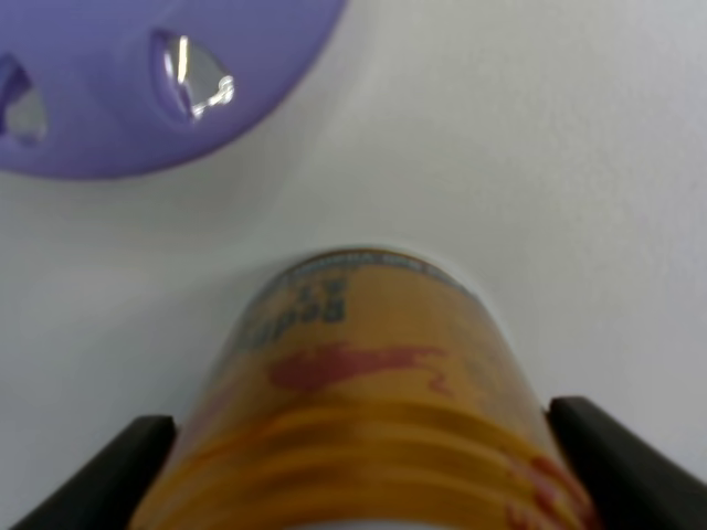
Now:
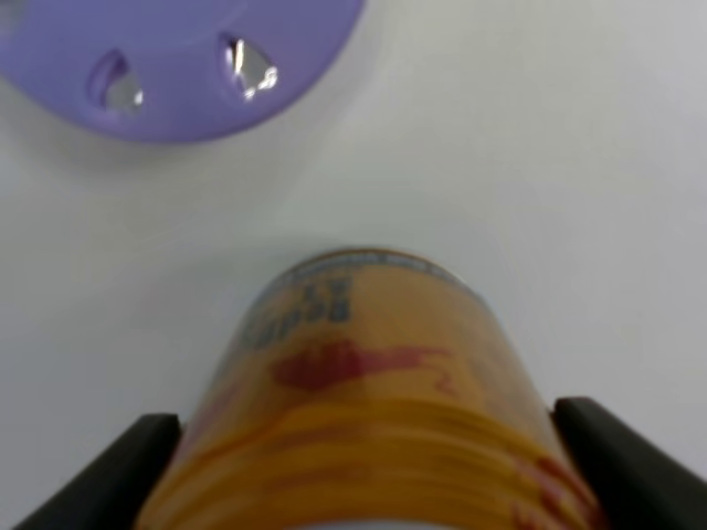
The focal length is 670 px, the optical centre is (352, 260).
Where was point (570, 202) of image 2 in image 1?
[616, 234]
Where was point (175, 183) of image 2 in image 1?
[119, 209]
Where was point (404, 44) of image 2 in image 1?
[409, 34]
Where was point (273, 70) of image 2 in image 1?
[229, 79]
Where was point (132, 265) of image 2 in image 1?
[68, 309]
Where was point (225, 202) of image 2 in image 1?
[184, 233]
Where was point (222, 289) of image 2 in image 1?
[182, 339]
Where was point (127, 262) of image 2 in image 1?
[63, 305]
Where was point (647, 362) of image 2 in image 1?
[705, 428]
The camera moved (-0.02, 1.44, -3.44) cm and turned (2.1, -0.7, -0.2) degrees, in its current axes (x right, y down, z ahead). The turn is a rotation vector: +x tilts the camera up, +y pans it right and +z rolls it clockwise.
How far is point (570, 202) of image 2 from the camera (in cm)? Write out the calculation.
Same point in image 1: (616, 234)
Lens distortion: small
Corrected for the turn = (616, 234) rotated by (-2.1, 0.7, 0.2) degrees = (625, 259)
Shift in y = 259 - 202 = 57 px
Pixels from centre = 259 - 260 = -1 px
Depth = (focal length * move down - pixels from centre * move ahead) / shift = (670 * 1.44 - (-1) * (-3.44)) / 57 = (964.8 - 3.44) / 57 = 961.36 / 57 = 16.9 cm
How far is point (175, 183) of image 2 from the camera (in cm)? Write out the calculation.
Same point in image 1: (119, 209)
Lens distortion: small
Corrected for the turn = (119, 209) rotated by (-2.1, 0.7, 0.2) degrees = (129, 233)
Shift in y = 233 - 183 = 50 px
Pixels from centre = 233 - 260 = -27 px
Depth = (focal length * move down - pixels from centre * move ahead) / shift = (670 * 1.44 - (-27) * (-3.44)) / 50 = (964.8 - 92.88) / 50 = 871.92 / 50 = 17.4 cm
